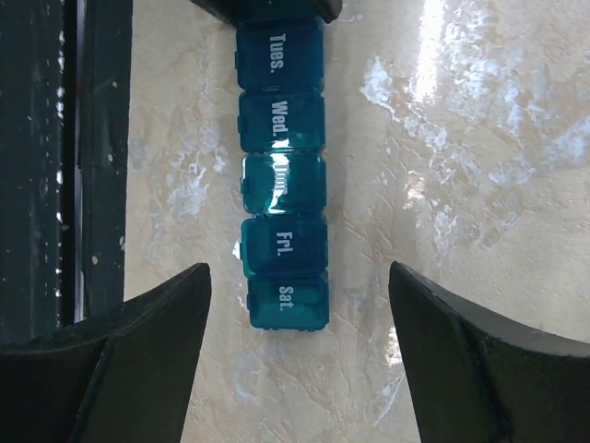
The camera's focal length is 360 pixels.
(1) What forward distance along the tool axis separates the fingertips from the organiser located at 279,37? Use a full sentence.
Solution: In the pointing direction, the distance still to close between the jaws and the organiser located at 279,37 is 8.8 cm.
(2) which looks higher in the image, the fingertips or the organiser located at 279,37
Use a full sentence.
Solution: In the image, the organiser located at 279,37 appears higher than the fingertips.
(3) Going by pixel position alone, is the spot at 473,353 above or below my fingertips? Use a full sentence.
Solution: In the photo, the spot at 473,353 is below the fingertips.
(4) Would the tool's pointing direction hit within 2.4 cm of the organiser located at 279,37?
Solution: No
